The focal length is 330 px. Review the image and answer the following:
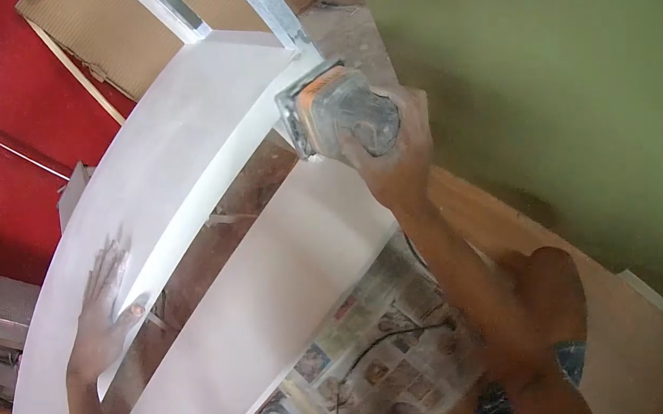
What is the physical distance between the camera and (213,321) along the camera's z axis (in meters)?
0.836

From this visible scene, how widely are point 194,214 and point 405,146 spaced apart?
24.5 cm

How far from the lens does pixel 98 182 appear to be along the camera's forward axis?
0.489 metres

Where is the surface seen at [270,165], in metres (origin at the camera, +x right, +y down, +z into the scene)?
(-0.247, -0.167, 1.300)

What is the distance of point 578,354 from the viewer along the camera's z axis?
0.386 meters

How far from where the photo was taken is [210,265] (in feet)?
3.984

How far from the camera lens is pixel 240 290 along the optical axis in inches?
32.68

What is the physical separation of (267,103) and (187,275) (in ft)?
3.542

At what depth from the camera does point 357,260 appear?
740 mm

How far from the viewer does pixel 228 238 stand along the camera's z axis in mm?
1219

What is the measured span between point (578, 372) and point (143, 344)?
151.8 cm

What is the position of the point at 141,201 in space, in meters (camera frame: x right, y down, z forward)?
(-0.250, -0.008, 0.377)

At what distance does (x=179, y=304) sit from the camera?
4.021ft

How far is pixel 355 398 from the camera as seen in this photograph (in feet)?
2.434

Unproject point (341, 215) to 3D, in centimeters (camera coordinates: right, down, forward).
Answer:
(2.4, 2.1, 77.7)

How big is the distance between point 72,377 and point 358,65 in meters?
1.425

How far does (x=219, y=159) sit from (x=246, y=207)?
945mm

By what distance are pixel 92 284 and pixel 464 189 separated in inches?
33.06

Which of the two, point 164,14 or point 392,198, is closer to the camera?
point 392,198
